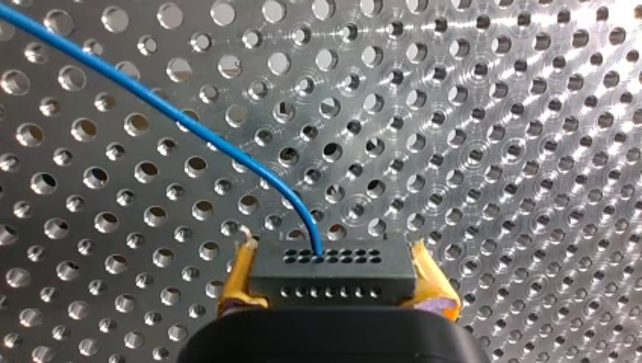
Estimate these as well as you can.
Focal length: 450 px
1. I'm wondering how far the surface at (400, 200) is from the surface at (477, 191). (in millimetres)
About 40 millimetres
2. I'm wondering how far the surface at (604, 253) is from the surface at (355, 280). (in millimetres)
About 210 millimetres
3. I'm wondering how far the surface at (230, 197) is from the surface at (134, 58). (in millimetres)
About 68 millimetres
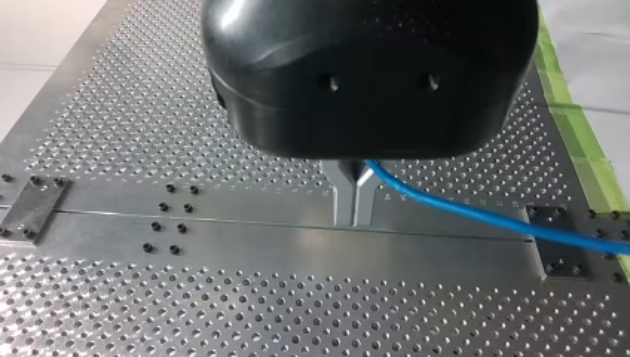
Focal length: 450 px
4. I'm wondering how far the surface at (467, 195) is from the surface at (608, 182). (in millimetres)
About 195 millimetres
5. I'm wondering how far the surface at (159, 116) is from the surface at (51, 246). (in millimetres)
About 239 millimetres
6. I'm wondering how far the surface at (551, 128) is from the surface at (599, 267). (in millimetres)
About 235 millimetres
